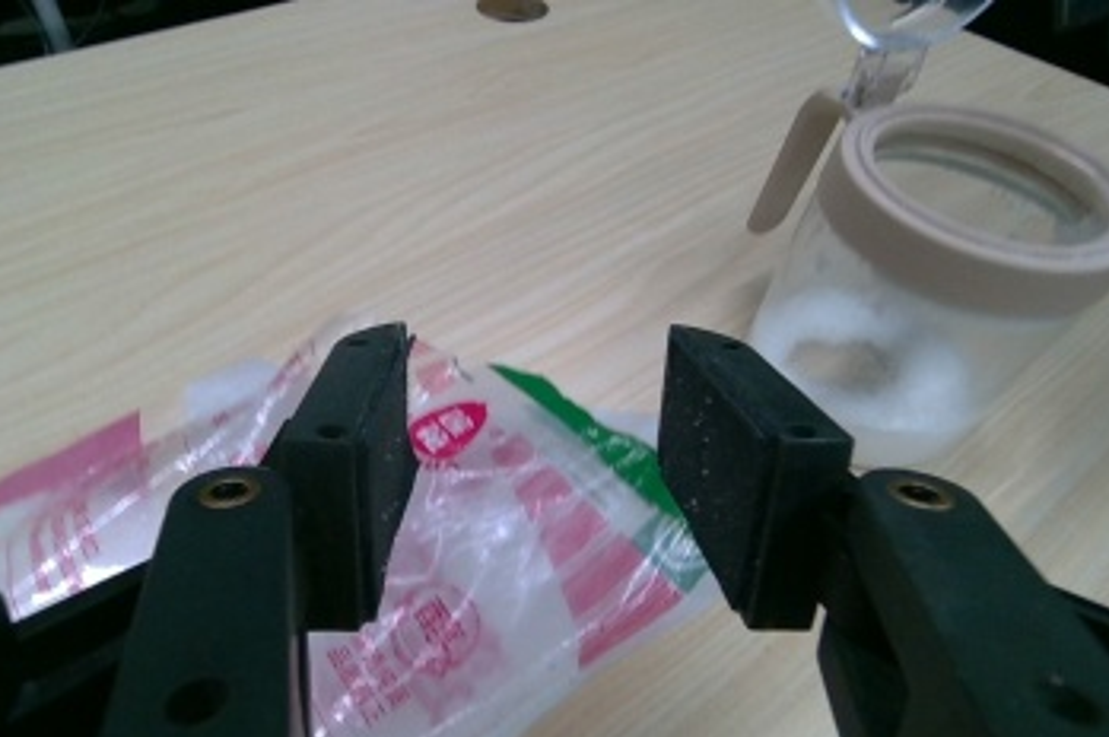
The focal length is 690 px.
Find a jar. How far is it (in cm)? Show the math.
Pixel: (935, 306)
Endpoints: (826, 164), (1028, 361)
Span in the image = √((1028 - 826)² + (361 - 164)²) = 282 px
Physical span ≈ 8.0 cm
Depth = focal length × physical span / span in the image = 690 × 8.0 / 282 = 19.6 cm
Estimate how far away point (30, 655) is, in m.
0.06
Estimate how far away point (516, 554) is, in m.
0.16
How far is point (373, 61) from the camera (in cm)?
40.7
